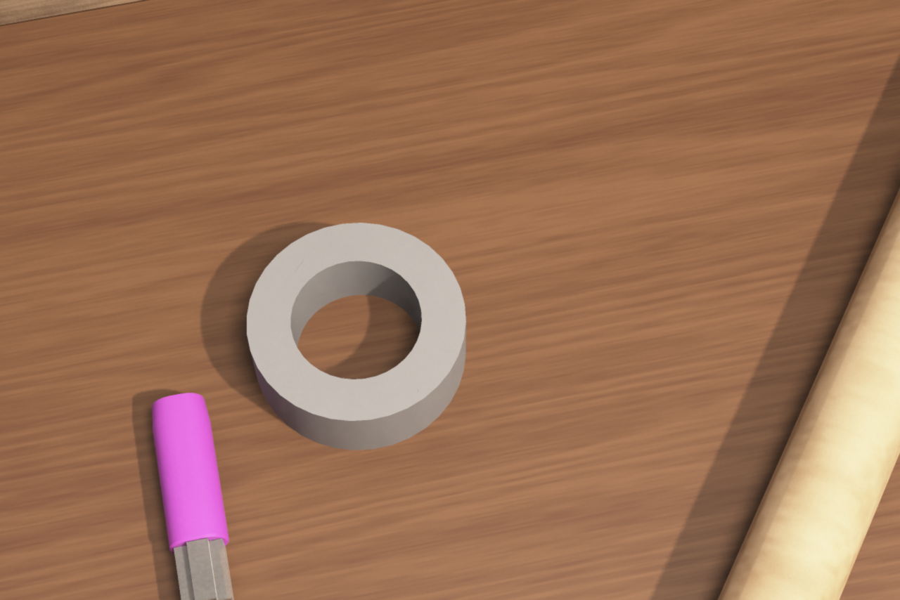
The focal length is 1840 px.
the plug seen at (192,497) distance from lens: 17.1in.
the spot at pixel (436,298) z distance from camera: 17.7in.
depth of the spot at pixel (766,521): 16.6in.
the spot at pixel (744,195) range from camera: 19.0in.
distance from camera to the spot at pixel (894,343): 17.2in.
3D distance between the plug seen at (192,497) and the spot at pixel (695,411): 4.9in.
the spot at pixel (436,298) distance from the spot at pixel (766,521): 3.8in.
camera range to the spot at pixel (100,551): 17.4in.
